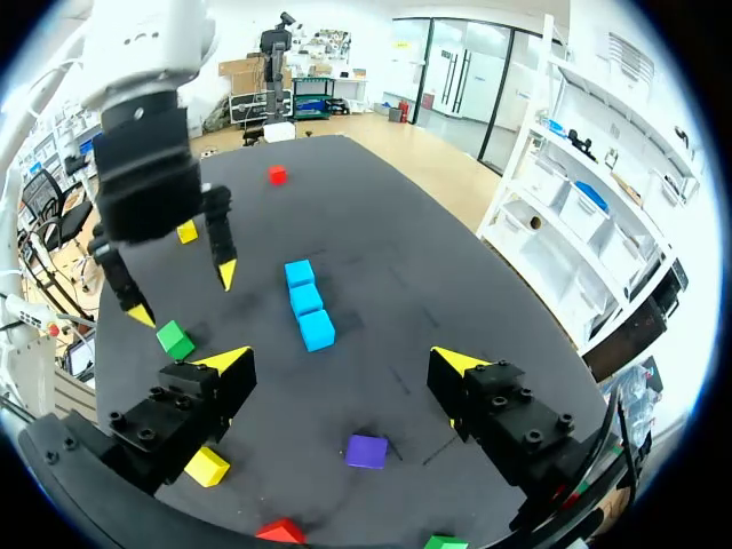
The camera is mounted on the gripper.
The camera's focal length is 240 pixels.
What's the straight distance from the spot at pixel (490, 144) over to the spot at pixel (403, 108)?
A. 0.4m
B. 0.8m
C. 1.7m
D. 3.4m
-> C.
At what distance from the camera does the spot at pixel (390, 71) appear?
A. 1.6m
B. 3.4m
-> B.
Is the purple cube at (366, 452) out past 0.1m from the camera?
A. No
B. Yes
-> B.
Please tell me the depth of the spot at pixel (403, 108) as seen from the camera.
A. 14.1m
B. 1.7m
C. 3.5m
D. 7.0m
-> C.
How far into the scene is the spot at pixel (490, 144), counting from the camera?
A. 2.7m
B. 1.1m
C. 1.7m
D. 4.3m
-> A.
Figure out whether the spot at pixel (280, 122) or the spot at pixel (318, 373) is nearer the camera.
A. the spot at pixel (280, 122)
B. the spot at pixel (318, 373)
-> B.
